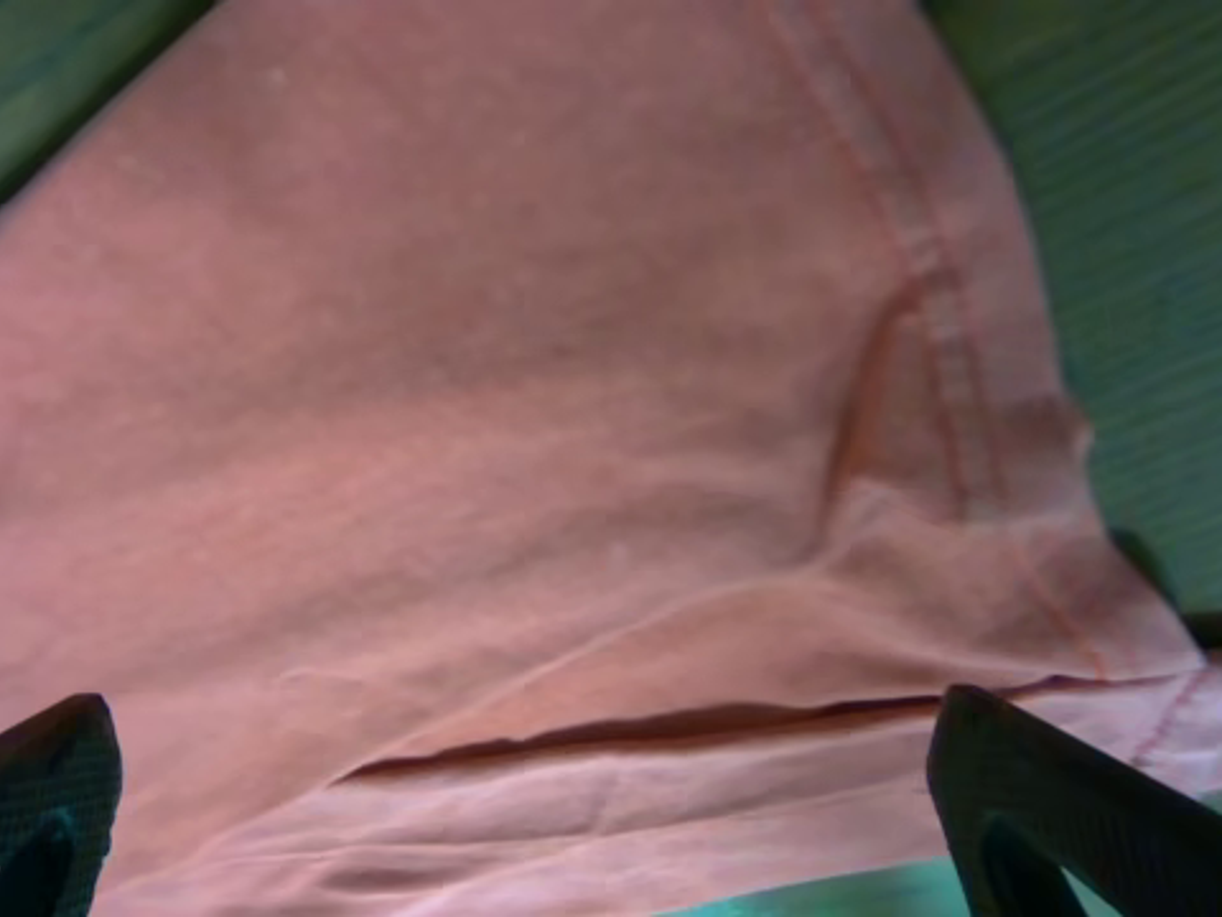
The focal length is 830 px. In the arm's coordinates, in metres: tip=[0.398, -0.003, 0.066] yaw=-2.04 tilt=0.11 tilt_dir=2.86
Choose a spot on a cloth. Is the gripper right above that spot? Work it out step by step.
Cloth: pixel (464, 431)
Where the gripper would land: (511, 431)
Gap right in the picture ~ -0.010 m
Gap up in the picture ~ -0.001 m
Picture right, in the arm's axes = (cos(yaw), sin(yaw)) = (cos(-2.04), sin(-2.04)) = (-0.452, -0.892)
Picture up, in the arm's axes = (-sin(yaw), cos(yaw)) = (0.892, -0.452)
Move = gap right * picture right + gap up * picture up = -0.010 * (-0.452, -0.892) + (-0.001) * (0.892, -0.452) = (0.004, 0.009) m
New position = tip + move = (0.398, -0.003) + (0.004, 0.009) = (0.402, 0.006) m
Distance to move = sqrt(0.004**2 + 0.009**2) = 0.010 m
Lined up (within 0.02 m)? 0.010 < 0.02, so yes
